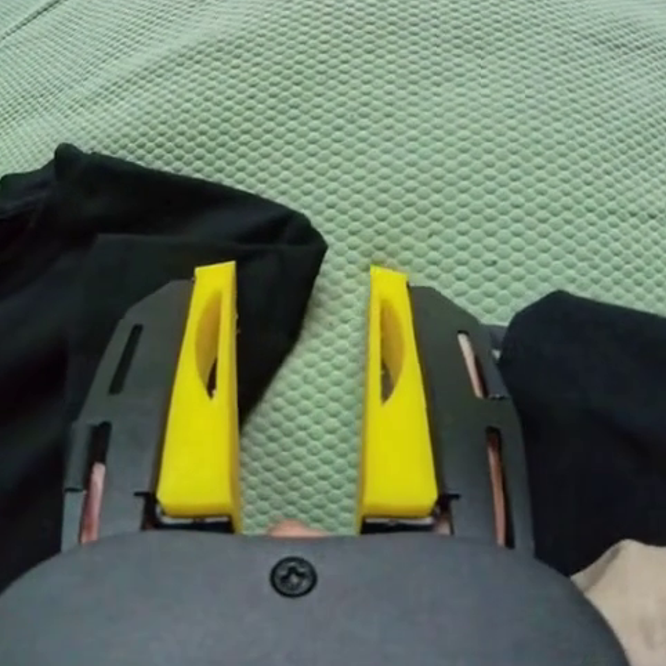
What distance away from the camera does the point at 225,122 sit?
0.185 meters

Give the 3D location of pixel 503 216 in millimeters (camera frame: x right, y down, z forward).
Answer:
(81, -52, 164)

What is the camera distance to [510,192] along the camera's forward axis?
164mm

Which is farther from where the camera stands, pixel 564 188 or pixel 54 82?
pixel 54 82

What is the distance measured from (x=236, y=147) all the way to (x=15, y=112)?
8.63 inches

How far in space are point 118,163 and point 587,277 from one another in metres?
0.243

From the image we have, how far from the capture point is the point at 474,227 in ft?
0.546

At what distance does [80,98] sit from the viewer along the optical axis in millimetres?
198

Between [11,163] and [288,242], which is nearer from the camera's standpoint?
[288,242]

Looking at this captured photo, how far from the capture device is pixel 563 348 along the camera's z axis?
98 millimetres

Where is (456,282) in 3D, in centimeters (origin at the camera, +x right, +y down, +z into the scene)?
(5.5, -2.2, 16.6)

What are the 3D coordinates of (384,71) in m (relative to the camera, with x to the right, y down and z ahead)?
(0.030, -0.139, 0.175)

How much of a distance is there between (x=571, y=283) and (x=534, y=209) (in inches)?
1.54

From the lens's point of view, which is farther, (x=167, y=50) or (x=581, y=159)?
(x=167, y=50)

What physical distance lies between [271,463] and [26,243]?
18.5cm

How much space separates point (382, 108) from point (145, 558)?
20.3 cm

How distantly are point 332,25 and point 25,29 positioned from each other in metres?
0.320

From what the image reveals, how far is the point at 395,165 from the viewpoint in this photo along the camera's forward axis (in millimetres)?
173

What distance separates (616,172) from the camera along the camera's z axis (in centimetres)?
15.8

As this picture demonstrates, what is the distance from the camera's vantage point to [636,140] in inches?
6.18

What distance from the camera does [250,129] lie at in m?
0.183
